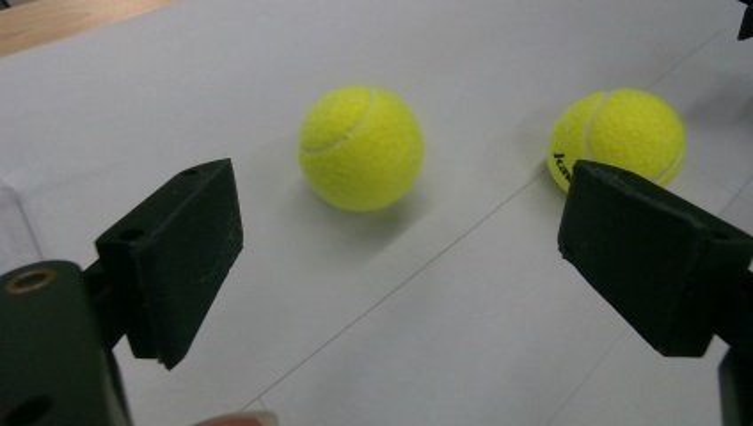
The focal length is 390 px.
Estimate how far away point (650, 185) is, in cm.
8.1
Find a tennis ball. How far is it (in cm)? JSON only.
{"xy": [361, 141], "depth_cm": 17.7}
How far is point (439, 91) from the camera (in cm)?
28.4
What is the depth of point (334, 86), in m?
0.279
